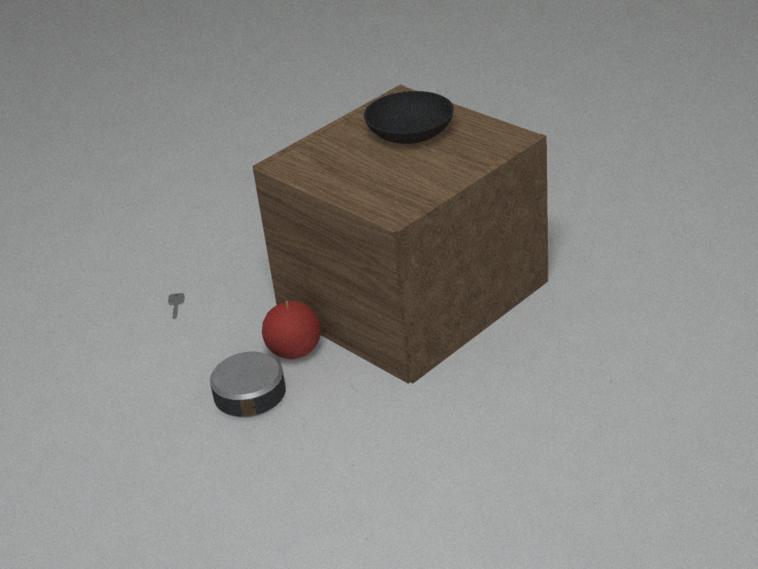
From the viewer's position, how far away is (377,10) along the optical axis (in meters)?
2.30

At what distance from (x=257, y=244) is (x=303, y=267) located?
9.60 inches

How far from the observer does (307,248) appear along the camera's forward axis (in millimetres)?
1418

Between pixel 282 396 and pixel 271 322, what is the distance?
92 mm

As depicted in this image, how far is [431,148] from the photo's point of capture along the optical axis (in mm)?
1420

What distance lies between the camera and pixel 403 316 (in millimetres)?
1349

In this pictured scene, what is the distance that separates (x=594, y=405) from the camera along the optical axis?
4.410ft

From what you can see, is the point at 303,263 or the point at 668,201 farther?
the point at 668,201

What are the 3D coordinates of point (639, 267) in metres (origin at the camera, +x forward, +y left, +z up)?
(1.548, -0.335, 0.021)

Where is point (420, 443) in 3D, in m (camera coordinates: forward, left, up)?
(1.320, -0.045, -0.174)

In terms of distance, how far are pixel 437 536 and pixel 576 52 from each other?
44.21 inches

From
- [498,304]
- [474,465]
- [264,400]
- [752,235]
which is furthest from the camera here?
[752,235]

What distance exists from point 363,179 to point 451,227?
11.8cm

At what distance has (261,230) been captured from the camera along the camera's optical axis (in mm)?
1704

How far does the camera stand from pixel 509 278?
1.47 meters

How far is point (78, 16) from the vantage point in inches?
95.04
